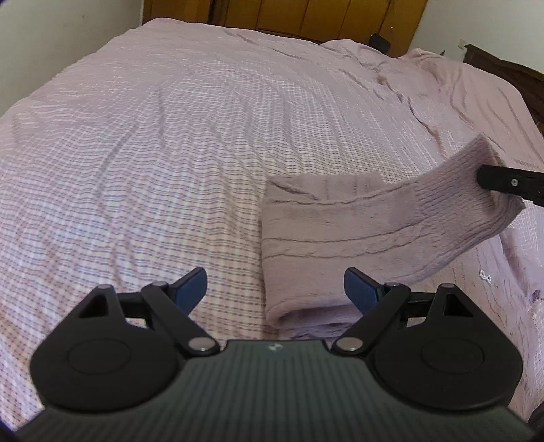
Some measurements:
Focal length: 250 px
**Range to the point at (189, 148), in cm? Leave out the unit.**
30.1

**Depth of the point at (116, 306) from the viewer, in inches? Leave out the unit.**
2.7

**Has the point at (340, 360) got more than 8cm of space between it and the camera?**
no

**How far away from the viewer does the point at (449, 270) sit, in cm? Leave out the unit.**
27.5

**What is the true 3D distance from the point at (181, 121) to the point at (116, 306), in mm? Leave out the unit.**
328

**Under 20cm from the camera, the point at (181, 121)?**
no

